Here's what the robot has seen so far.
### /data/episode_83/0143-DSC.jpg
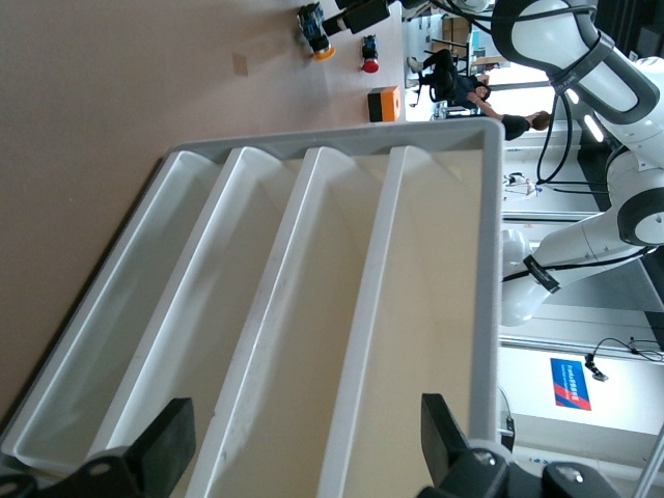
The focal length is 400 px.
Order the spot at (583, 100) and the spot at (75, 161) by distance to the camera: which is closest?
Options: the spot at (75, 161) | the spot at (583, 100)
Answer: the spot at (75, 161)
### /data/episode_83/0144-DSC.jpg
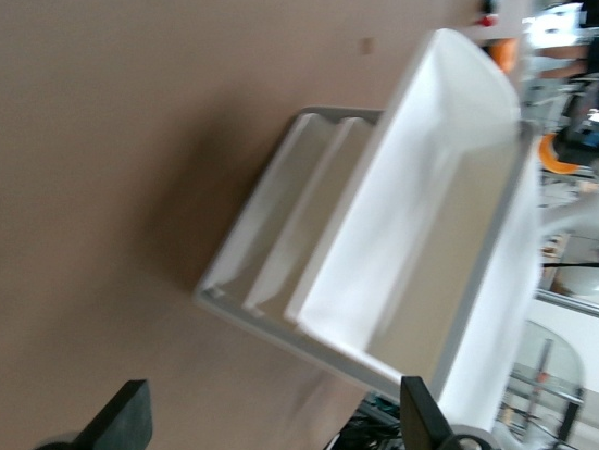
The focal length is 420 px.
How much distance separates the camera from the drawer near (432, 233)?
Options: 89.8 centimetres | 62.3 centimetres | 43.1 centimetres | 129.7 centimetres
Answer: 43.1 centimetres
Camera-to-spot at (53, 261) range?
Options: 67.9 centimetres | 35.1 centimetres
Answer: 35.1 centimetres
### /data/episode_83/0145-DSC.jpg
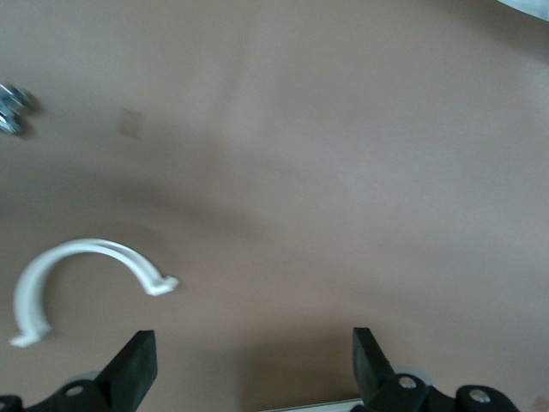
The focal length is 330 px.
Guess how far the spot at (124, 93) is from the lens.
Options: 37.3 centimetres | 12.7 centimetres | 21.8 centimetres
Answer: 37.3 centimetres
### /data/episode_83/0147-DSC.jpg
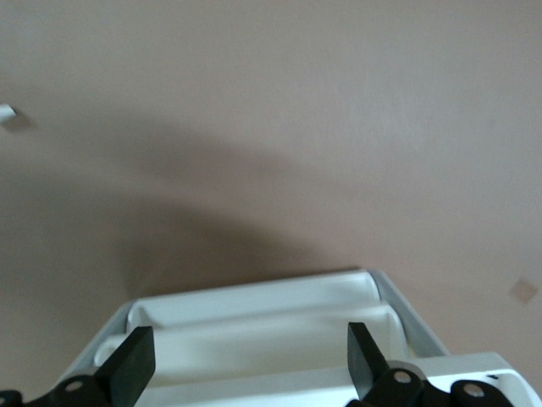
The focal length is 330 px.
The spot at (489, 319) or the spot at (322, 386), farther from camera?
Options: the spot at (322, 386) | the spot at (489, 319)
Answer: the spot at (489, 319)
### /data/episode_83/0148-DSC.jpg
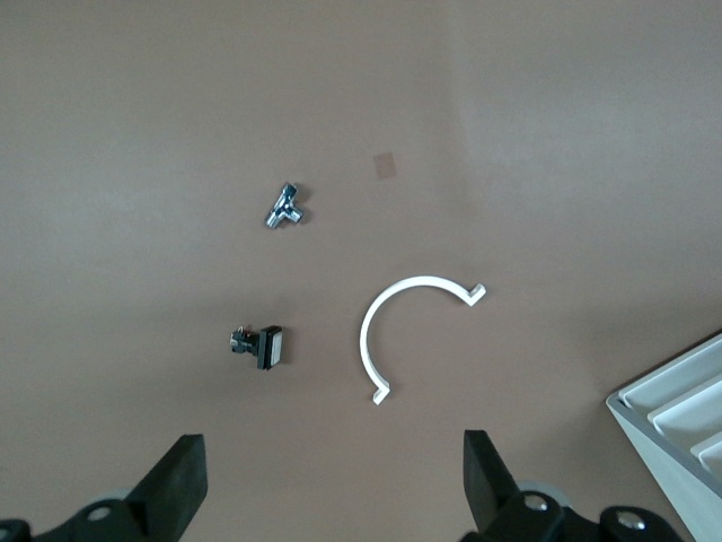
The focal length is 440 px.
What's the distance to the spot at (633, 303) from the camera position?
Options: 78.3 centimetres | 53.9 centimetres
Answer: 53.9 centimetres
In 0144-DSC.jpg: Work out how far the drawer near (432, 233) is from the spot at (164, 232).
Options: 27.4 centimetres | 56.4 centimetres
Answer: 27.4 centimetres
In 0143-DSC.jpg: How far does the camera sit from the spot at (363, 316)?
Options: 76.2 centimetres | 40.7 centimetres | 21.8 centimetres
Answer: 21.8 centimetres
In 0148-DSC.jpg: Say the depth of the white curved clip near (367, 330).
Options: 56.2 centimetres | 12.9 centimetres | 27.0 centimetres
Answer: 56.2 centimetres
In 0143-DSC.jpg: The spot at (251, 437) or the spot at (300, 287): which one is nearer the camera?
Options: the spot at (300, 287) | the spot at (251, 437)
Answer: the spot at (251, 437)
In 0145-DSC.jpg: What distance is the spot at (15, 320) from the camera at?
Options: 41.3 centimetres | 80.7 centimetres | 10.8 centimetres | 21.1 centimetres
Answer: 41.3 centimetres
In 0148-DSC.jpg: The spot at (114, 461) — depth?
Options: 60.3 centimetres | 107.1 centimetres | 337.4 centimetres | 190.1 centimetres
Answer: 60.3 centimetres
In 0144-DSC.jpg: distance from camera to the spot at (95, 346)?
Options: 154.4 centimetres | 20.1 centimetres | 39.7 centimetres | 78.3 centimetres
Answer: 39.7 centimetres
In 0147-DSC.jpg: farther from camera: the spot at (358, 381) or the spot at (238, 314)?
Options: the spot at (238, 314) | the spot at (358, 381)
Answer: the spot at (238, 314)
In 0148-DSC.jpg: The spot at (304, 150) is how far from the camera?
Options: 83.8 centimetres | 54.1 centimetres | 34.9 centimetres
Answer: 54.1 centimetres
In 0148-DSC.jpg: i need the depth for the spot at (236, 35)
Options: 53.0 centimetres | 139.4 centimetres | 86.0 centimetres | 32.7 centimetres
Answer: 53.0 centimetres
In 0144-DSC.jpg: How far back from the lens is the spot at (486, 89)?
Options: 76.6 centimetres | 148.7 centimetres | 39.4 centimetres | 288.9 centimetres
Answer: 39.4 centimetres
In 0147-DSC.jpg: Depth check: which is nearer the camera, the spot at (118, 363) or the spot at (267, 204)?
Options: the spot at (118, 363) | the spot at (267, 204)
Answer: the spot at (118, 363)
